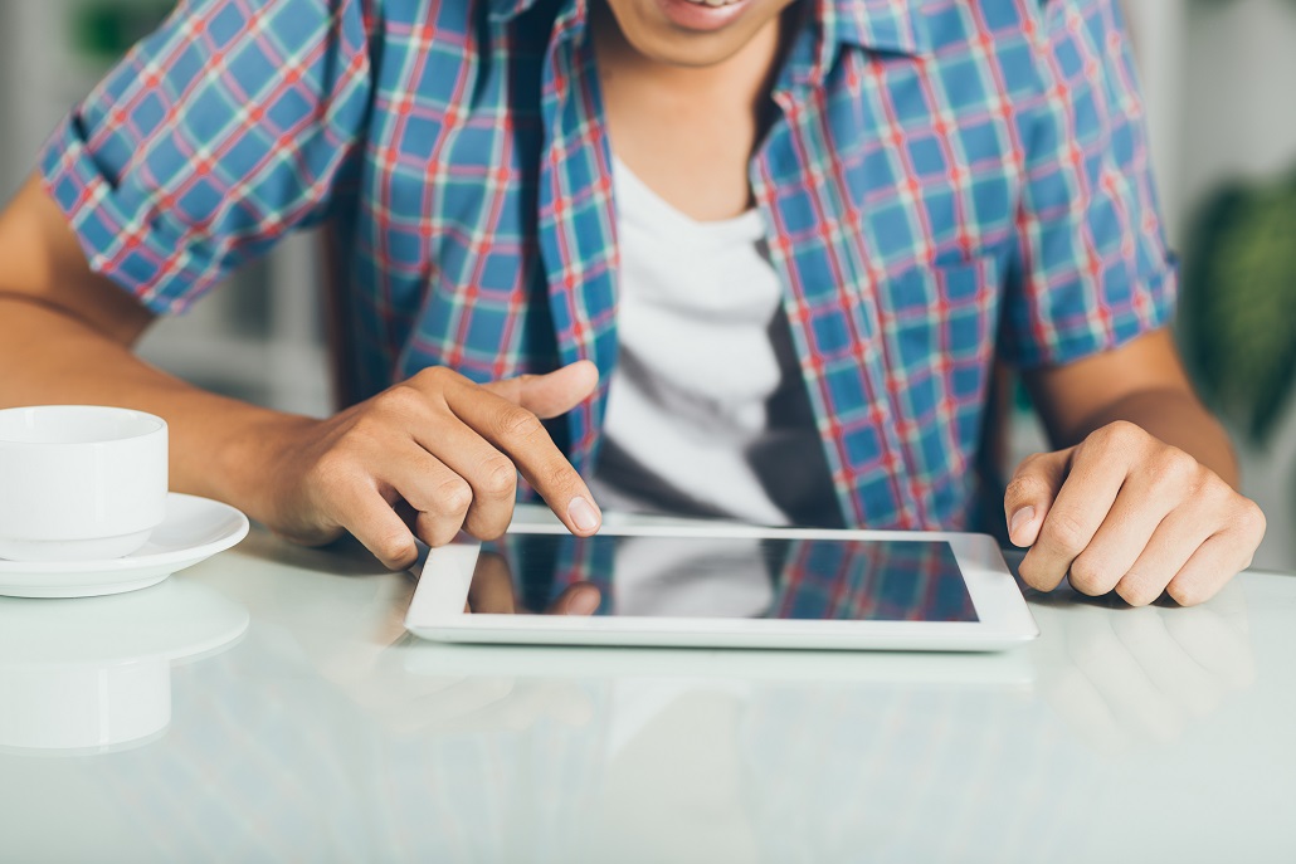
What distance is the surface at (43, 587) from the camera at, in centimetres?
~81.8 cm

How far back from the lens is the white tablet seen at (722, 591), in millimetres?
~823 mm

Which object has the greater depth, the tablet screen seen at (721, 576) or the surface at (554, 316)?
the surface at (554, 316)

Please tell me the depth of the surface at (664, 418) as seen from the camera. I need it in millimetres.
~1216 mm

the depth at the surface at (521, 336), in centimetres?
~115.8 cm

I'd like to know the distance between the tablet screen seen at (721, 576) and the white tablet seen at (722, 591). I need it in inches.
~0.8 in

